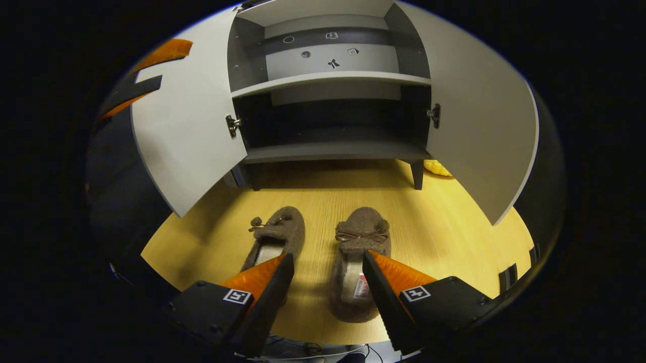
- Report the depth value at the point at (285, 71). Measure in centimeters.
- approximately 44.6cm
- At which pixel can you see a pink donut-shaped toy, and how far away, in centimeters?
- I don't see any pink donut-shaped toy in this image.
- Is the cabinet seen at (330, 101) less than 80cm out from the lens?
- yes
